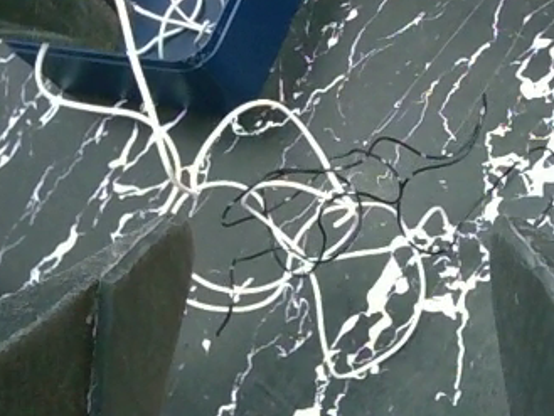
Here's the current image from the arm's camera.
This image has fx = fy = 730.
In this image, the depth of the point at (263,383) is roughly 38.8 centimeters.
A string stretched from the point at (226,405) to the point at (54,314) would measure 31.0 centimeters.
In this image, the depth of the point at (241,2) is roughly 43.2 centimeters.
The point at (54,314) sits 9.6 centimeters from the camera.
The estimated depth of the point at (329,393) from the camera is 37.0 centimeters.
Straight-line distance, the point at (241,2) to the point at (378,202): 14.6 centimeters.
